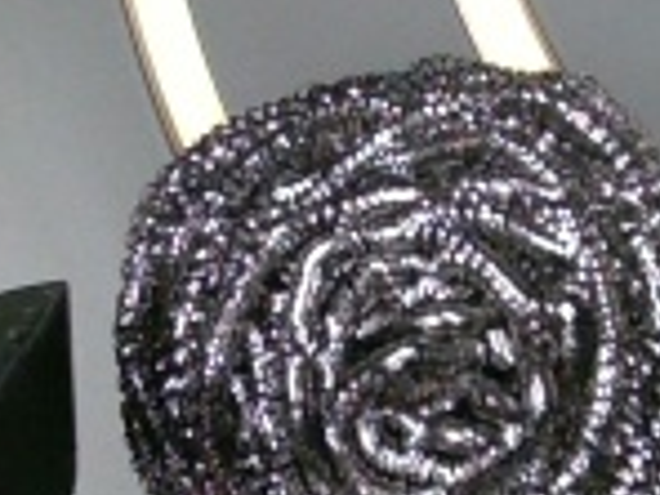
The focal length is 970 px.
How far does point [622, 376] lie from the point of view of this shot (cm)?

It's 7.8 cm away.

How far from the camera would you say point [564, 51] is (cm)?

About 12.3 cm from the camera.

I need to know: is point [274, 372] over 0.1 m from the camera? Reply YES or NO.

NO

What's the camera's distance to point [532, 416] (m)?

Roughly 0.077 m from the viewpoint.

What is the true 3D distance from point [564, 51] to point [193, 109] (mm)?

Roughly 48 mm in a straight line.

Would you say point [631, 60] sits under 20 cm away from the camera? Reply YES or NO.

YES

